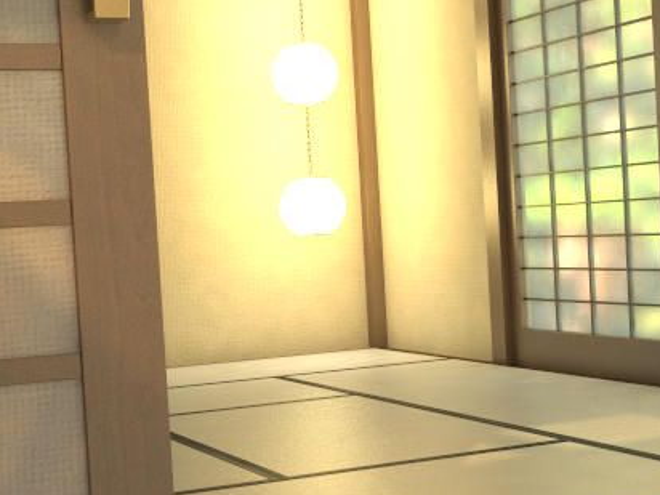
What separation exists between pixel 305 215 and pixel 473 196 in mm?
910

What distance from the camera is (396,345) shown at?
827 centimetres

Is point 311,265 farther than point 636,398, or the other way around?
point 311,265

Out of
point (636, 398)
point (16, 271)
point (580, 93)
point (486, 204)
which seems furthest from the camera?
point (486, 204)

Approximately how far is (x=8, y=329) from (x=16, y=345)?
0.02 m

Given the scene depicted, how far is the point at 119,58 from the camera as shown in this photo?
1698 millimetres

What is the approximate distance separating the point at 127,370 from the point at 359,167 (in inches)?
265

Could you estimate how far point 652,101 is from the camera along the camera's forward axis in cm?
587

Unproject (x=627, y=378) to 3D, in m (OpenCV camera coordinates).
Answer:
(1.29, 0.57, 6.10)

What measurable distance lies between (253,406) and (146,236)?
426 cm

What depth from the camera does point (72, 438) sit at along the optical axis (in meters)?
1.68

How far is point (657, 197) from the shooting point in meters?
5.85

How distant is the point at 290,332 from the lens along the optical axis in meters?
8.23

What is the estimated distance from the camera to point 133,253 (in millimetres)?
1703

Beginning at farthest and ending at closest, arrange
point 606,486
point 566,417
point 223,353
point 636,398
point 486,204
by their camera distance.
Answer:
point 223,353
point 486,204
point 636,398
point 566,417
point 606,486

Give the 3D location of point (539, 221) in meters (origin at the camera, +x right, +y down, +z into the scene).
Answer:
(1.00, -0.12, 6.76)

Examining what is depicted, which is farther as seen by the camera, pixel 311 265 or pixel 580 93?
pixel 311 265

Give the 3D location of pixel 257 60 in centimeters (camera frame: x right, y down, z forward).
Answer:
(-41, -107, 817)

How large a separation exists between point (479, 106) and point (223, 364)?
2.04 metres

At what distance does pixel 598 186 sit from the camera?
20.6 feet

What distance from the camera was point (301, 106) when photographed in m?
8.27

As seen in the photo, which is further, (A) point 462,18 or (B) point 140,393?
(A) point 462,18

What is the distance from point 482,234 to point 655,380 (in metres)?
1.59
